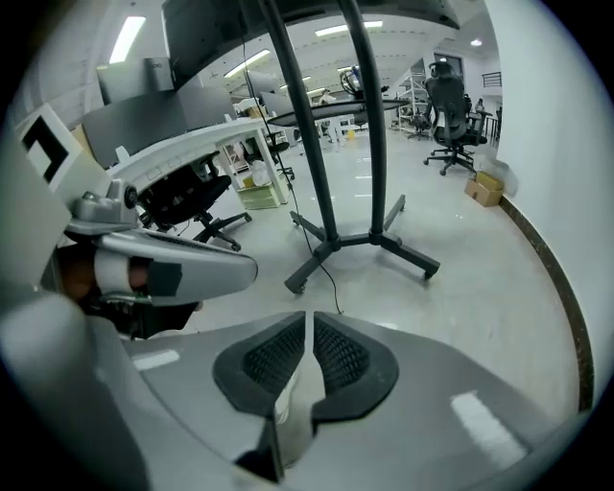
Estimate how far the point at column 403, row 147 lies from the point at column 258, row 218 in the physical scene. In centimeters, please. The actual distance between the point at column 258, row 218 and the point at column 403, row 147 is close to 302 centimeters.
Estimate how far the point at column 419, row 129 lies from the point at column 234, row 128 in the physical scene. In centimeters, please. The actual distance between the point at column 234, row 128 and the point at column 419, row 129 is close to 464 centimeters.
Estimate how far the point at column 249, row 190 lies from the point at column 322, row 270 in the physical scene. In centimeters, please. The actual distance between the point at column 322, row 270 and the point at column 249, row 190 is close to 103 centimeters.
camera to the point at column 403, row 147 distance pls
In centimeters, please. The point at column 403, row 147 has a depth from the camera of 227 centimeters.
